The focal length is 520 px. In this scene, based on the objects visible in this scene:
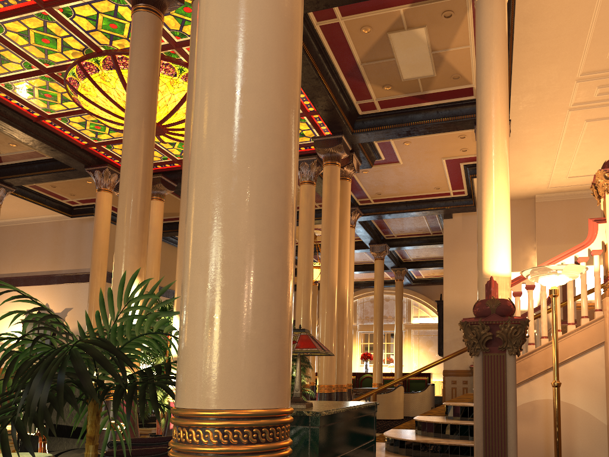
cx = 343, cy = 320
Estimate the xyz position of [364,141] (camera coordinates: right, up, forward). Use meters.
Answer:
(0.34, 3.69, 10.67)

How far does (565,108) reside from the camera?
10104 millimetres

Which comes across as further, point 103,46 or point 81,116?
point 81,116

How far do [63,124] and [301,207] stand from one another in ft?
16.9

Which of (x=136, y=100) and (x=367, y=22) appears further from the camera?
(x=367, y=22)

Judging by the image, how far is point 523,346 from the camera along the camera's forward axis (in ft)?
31.0

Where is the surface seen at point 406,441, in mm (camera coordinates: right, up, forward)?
(574, -1103, 4710)

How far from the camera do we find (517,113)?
10320 mm

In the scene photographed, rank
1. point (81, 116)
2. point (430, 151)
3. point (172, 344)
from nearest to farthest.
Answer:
point (172, 344)
point (81, 116)
point (430, 151)

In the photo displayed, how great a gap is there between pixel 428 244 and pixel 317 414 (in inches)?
665

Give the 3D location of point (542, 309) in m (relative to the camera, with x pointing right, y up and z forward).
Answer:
(2.05, 0.11, 5.38)

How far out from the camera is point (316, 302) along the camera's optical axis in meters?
23.6

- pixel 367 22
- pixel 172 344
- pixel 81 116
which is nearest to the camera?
pixel 172 344

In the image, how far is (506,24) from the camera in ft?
19.1

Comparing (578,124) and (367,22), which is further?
(578,124)

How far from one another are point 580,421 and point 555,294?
57.0 inches

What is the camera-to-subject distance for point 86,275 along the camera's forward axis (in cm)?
1631

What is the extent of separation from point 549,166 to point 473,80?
482 cm

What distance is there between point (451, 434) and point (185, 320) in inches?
144

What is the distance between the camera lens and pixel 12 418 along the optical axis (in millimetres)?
1481

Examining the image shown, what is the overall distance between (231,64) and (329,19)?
273 inches

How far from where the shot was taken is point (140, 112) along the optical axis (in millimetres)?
5976

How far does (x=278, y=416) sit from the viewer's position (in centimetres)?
152
